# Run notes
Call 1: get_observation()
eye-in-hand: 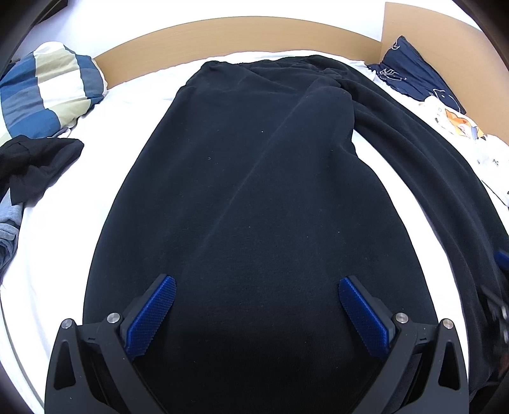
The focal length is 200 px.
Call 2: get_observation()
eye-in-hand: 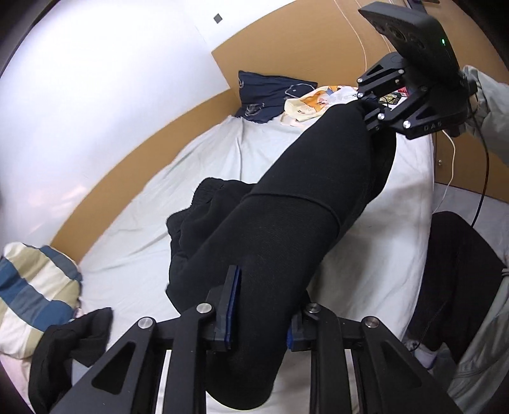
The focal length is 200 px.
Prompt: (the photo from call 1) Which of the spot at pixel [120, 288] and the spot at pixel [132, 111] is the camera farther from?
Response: The spot at pixel [132, 111].

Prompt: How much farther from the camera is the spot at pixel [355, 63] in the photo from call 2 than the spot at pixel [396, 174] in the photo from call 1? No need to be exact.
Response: 39 centimeters.

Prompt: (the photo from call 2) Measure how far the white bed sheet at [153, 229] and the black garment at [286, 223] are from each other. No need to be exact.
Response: About 52 centimeters.

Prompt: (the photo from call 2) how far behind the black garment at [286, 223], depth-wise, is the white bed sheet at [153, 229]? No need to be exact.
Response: About 41 centimeters.

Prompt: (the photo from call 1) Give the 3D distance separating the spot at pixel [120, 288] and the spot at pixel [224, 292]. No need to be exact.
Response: About 7 centimeters.

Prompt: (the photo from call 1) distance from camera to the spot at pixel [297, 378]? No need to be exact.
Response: About 7 centimeters.

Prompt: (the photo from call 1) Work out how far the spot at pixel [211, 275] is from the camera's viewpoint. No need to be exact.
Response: About 11 centimeters.

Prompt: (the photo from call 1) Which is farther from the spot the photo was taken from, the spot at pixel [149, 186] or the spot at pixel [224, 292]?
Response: The spot at pixel [149, 186].

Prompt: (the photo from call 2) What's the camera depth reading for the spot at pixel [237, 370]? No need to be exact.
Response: About 6 centimeters.

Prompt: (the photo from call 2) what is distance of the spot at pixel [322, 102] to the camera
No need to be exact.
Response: About 64 centimeters.

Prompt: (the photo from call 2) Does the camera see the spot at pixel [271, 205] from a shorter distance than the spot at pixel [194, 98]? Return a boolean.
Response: True

